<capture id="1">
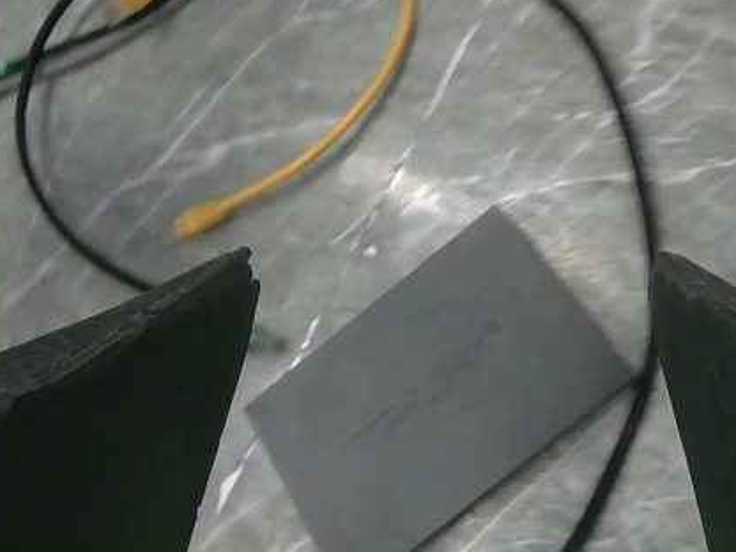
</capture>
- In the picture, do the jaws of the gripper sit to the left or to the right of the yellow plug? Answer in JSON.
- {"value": "right"}
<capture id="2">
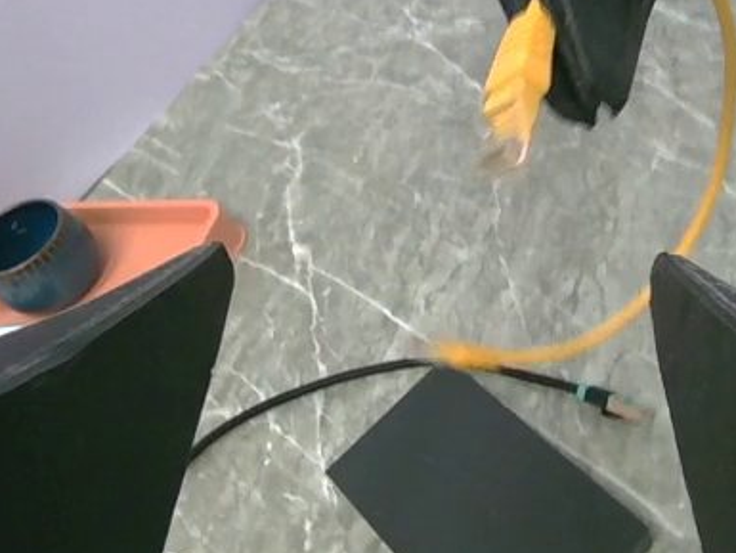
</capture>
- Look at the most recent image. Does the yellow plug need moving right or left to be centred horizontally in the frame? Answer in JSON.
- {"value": "left"}
